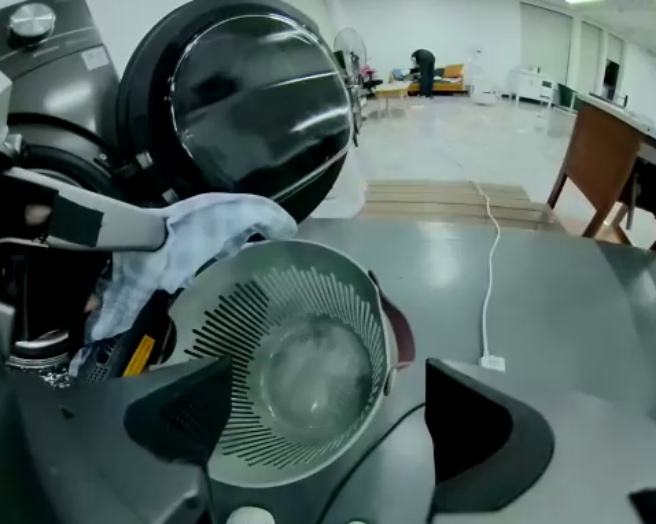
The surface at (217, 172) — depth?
25.3 centimeters
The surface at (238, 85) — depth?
23.2 centimeters
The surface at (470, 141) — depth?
176.2 centimeters
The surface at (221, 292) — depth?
36.4 centimeters
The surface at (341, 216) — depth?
90.0 centimeters
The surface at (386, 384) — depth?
16.9 centimeters
